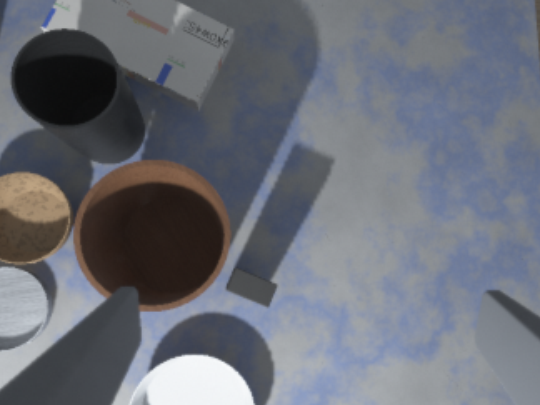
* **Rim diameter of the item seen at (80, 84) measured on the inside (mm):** 68
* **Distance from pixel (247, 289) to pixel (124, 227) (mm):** 141
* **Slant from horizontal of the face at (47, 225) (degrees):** 0
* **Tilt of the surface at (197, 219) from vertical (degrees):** 89
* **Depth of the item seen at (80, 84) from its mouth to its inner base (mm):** 107
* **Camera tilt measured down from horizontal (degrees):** 80
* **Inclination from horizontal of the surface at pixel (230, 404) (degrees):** 0
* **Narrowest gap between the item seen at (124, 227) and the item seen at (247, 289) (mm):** 9
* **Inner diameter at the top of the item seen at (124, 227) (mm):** 96
